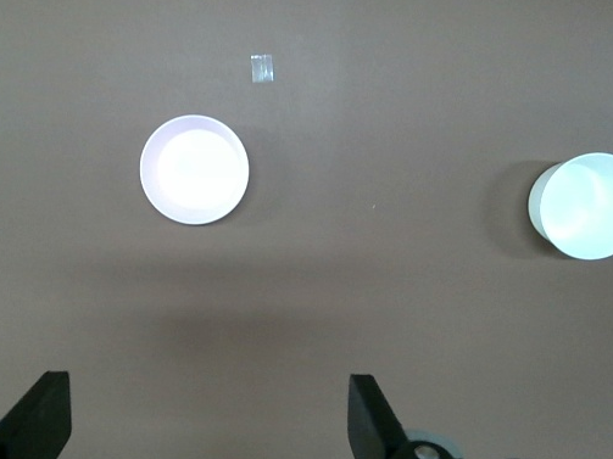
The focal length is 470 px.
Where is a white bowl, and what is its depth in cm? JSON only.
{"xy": [583, 206], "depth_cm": 55.7}
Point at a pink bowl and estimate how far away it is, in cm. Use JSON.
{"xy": [195, 168], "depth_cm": 55.1}
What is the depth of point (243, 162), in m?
0.536
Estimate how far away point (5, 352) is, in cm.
58.4
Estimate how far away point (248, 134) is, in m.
0.549
